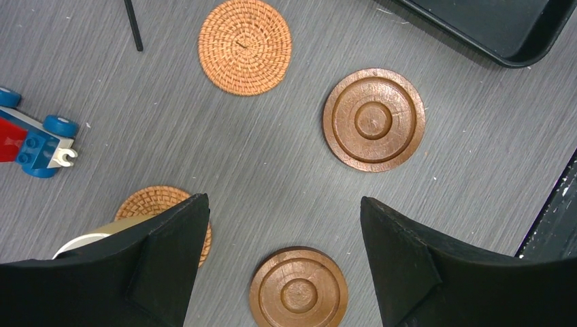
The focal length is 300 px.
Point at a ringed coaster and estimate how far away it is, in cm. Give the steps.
Position in the image: (373, 116)
Edges: (374, 69), (374, 172)
Size in pixels = 172 - 69 = 103 px
Physical size ~ 10.8 cm
Distance = focal length * physical size / size in pixels = 300 * 10.8 / 103 = 31.5 cm
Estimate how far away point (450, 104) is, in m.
0.32
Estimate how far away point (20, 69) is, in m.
0.30
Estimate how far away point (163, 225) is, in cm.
9.9
